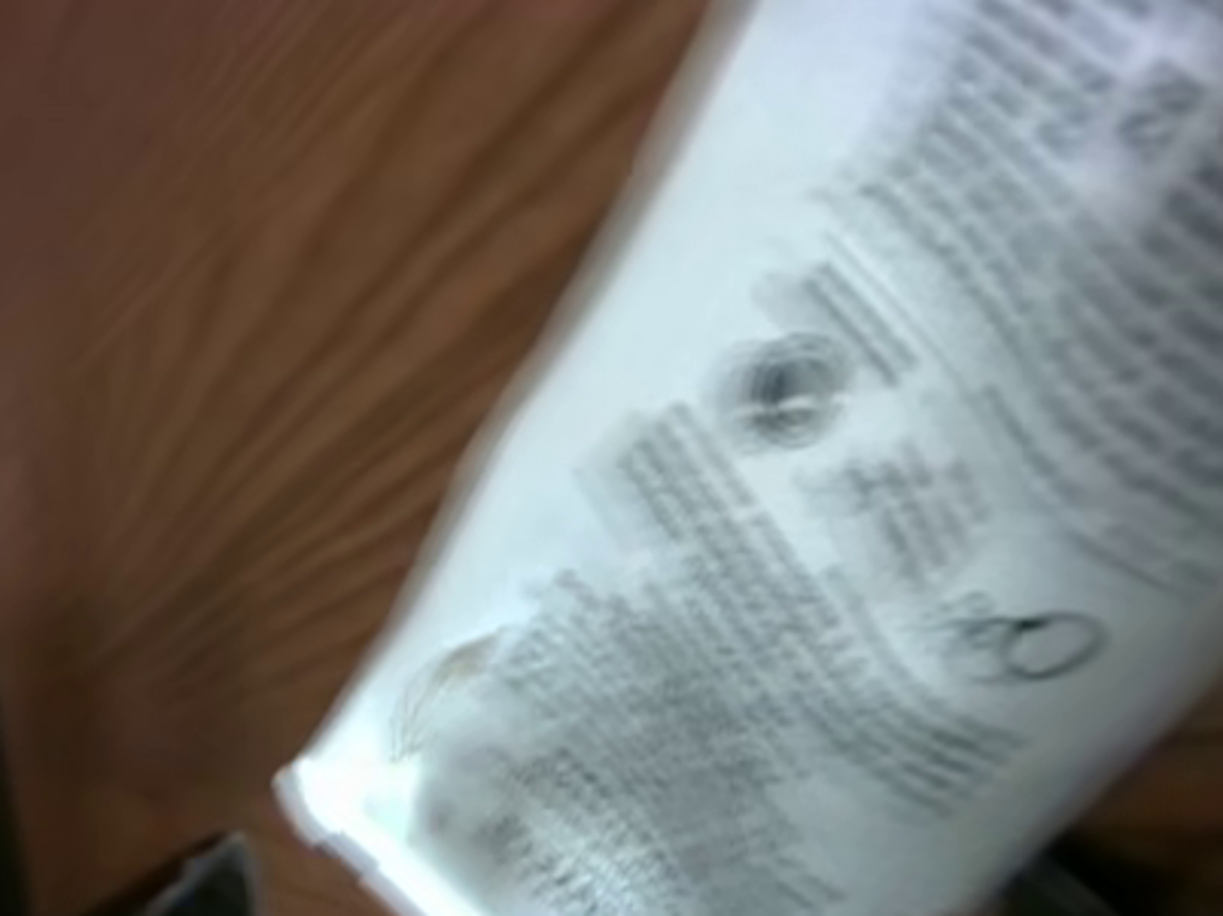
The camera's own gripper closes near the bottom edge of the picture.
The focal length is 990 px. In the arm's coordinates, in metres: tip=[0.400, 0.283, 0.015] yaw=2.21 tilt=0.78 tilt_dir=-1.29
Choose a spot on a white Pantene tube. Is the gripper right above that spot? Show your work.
White Pantene tube: at (1090, 257)
Spot straight below the gripper: (802, 785)
Error right in the picture ≈ 0.031 m
Error up in the picture ≈ 0.059 m
Picture right, in the arm's axes = (cos(yaw), sin(yaw)) = (cos(2.21), sin(2.21)) = (-0.597, 0.803)
Picture up, in the arm's axes = (-sin(yaw), cos(yaw)) = (-0.803, -0.597)
Move = error right · picture right + error up · picture up = 0.031 · (-0.597, 0.803) + 0.059 · (-0.803, -0.597) = (-0.066, -0.010) m
Goal = tip + move = (0.400, 0.283) + (-0.066, -0.010) = (0.334, 0.273) m
Length of the move = √((-0.066)² + (-0.010)²) = 0.067 m
Lined up (within 0.02 m)? 0.067 ≥ 0.02, so no
